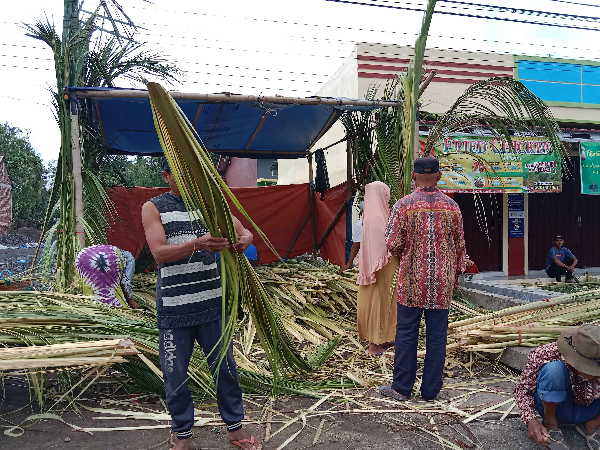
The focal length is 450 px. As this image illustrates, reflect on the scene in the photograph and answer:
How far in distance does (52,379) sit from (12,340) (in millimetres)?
742

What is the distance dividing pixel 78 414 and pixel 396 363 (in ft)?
6.59

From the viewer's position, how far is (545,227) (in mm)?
10494

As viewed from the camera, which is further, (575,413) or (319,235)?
(319,235)

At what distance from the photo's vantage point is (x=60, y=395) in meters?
2.88

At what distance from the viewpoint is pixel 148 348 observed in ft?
9.14

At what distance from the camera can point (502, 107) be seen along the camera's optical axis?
4.33m

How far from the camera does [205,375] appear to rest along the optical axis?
2.89 meters

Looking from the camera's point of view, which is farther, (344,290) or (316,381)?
(344,290)

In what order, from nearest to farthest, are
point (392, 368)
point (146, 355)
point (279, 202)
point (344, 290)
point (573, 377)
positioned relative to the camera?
point (573, 377) < point (146, 355) < point (392, 368) < point (344, 290) < point (279, 202)

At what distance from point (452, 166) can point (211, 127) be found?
11.5 ft

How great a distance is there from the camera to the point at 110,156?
6.33 metres

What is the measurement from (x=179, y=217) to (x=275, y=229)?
230 inches

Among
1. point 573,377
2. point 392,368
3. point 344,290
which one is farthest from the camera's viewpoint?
point 344,290

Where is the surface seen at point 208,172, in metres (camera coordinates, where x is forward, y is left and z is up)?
(2.10, 0.43, 0.25)

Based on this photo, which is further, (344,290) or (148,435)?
(344,290)

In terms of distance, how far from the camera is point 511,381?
3.42 metres

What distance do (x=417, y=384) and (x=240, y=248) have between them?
6.06ft

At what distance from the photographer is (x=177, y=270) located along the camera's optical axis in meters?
2.24

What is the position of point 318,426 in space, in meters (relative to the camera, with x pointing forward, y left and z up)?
(2.61, -0.11, -1.15)

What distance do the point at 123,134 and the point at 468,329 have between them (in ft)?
17.3

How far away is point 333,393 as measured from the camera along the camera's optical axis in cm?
305

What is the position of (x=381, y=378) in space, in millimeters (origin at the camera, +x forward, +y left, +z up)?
(3458, -618, -1162)
